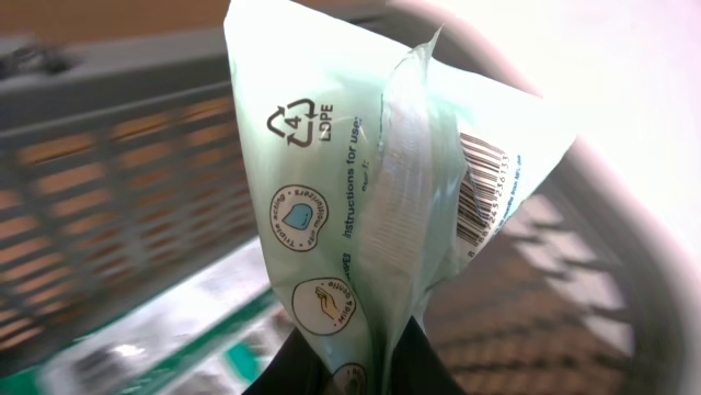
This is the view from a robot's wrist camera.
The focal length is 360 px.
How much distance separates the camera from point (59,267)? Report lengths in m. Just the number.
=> 0.225
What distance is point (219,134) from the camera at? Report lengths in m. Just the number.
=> 0.223
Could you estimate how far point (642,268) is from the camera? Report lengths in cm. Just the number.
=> 23.4
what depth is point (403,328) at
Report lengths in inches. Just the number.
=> 2.9
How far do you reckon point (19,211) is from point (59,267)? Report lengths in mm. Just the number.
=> 74
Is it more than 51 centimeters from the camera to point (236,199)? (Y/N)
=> N.
